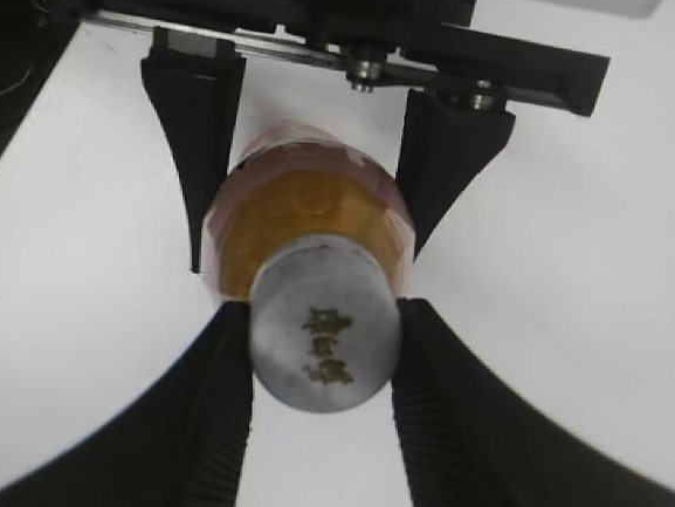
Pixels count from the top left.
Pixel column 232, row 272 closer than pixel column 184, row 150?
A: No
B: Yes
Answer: B
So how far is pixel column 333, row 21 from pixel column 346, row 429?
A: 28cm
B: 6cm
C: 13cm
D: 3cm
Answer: A
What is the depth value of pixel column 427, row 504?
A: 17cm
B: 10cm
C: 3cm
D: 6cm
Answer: B
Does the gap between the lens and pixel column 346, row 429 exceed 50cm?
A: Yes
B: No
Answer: B
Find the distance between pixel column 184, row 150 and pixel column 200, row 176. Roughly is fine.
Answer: 1cm
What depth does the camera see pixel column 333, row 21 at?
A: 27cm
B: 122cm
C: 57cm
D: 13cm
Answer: D
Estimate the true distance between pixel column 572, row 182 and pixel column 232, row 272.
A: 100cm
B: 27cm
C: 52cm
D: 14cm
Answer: B
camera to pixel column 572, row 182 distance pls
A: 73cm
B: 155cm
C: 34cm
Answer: C
